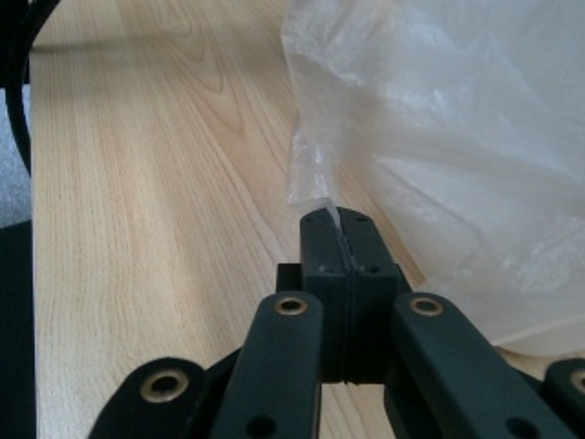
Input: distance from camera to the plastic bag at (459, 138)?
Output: approx. 18.3 centimetres
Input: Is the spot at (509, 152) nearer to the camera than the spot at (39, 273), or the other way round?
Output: the spot at (39, 273)
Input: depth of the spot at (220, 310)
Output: approx. 13.9 centimetres
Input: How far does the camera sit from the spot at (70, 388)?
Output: approx. 12.2 centimetres
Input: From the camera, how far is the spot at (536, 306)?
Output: approx. 12.1 centimetres
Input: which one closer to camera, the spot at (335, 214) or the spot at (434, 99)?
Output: the spot at (335, 214)
